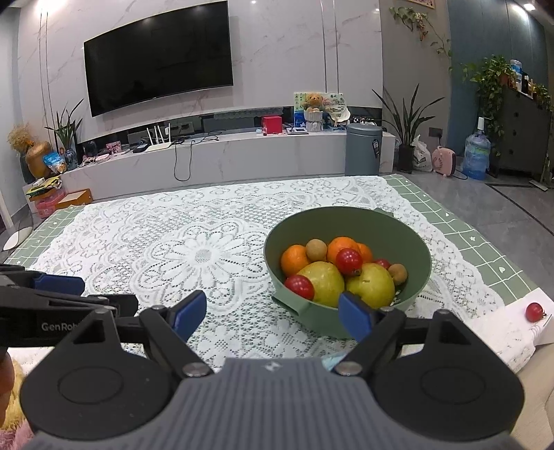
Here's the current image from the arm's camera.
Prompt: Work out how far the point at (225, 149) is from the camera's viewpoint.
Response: Around 1.74 meters.

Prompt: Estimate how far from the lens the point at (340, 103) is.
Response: Around 1.80 meters.

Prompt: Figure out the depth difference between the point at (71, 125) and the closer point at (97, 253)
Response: Around 1.14 meters.

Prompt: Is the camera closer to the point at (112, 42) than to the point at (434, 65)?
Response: Yes.

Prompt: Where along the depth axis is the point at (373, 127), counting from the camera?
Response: Around 1.52 meters.

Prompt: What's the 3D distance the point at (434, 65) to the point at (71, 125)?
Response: Around 3.20 meters.

